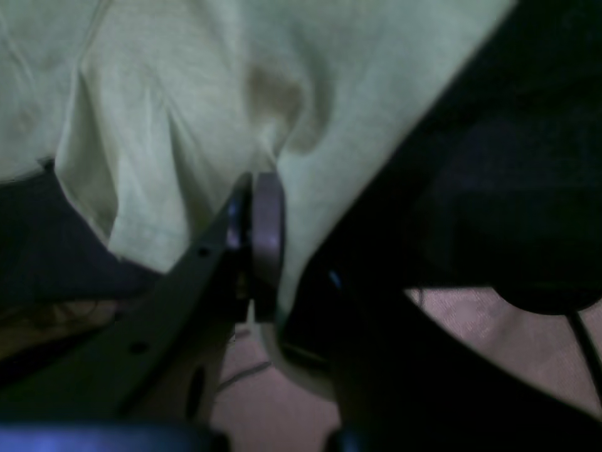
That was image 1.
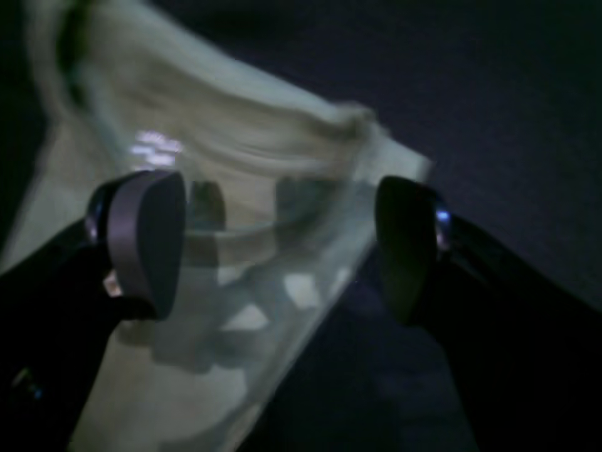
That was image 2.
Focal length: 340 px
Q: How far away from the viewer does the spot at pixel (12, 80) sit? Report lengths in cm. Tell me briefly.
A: Looks like 20.9 cm.
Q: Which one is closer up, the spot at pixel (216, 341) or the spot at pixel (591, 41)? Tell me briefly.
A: The spot at pixel (591, 41) is closer.
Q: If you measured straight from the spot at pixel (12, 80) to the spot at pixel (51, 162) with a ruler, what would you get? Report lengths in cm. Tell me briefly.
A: They're about 6.1 cm apart.
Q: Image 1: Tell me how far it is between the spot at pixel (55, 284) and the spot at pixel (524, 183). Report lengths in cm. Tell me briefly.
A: That's roughly 24.8 cm.
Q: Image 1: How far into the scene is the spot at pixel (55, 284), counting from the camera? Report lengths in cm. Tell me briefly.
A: 20.6 cm.
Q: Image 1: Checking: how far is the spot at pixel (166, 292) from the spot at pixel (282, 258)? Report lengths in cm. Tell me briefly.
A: They're about 3.2 cm apart.
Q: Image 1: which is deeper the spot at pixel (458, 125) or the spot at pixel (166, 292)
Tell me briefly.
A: That would be the spot at pixel (458, 125).
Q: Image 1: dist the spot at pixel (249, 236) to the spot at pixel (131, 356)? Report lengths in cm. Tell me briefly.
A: That's roughly 4.5 cm.
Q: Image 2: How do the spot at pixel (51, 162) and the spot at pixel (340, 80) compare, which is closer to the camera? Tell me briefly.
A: It looks like the spot at pixel (340, 80) is nearer.
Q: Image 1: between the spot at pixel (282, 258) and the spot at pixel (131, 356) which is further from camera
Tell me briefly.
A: The spot at pixel (282, 258), by depth.
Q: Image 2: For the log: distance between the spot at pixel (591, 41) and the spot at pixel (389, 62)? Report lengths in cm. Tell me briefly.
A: Estimated: 7.8 cm.
